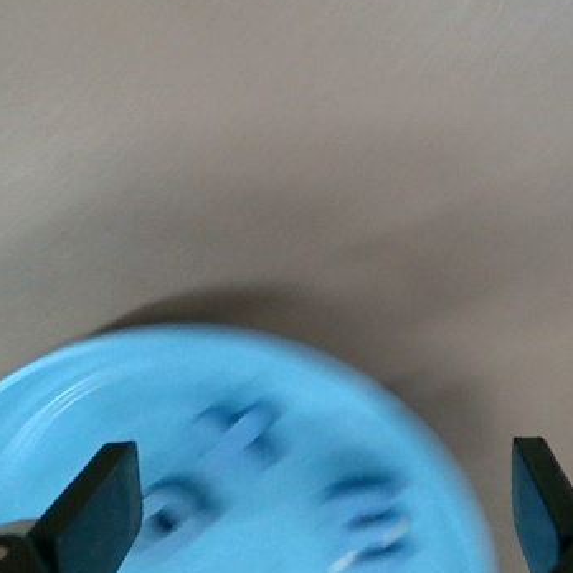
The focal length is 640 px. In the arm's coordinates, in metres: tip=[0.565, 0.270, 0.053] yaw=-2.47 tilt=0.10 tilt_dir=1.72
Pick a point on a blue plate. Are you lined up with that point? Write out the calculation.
Blue plate: pixel (18, 449)
Where the gripper would land: (340, 379)
Error right in the image ~ -0.111 m
Error up in the image ~ -0.028 m
Image right, in the arm's axes = (cos(yaw), sin(yaw)) = (cos(-2.47), sin(-2.47)) = (-0.783, -0.622)
Image up, in the arm's axes = (-sin(yaw), cos(yaw)) = (0.622, -0.783)
Move = error right * image right + error up * image up = -0.111 * (-0.783, -0.622) + (-0.028) * (0.622, -0.783) = (0.069, 0.091) m
Target = tip + move = (0.565, 0.270) + (0.069, 0.091) = (0.634, 0.361) m
Length of the move = sqrt(0.069**2 + 0.091**2) = 0.114 m
Lined up (within 0.02 m)? 0.114 >= 0.02, so no
